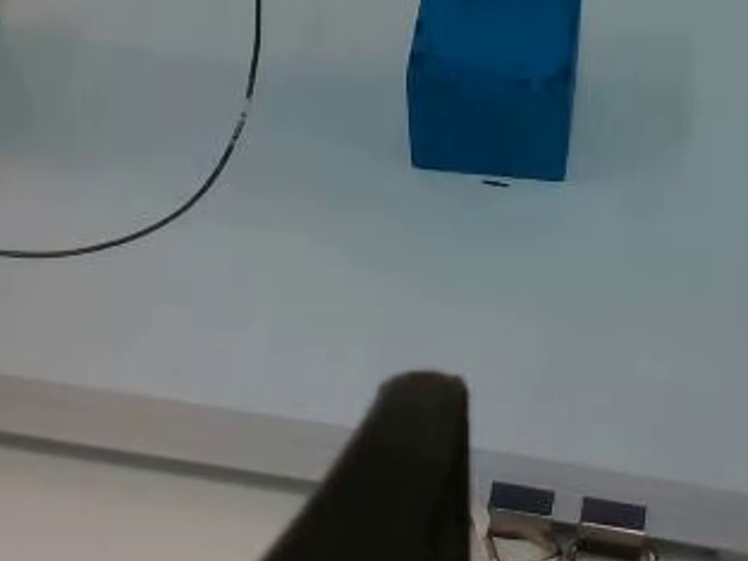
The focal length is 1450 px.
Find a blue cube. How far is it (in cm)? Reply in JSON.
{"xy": [493, 72], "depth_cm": 43.0}
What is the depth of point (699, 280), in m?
0.44
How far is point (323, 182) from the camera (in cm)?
46.7
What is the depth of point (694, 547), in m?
0.39
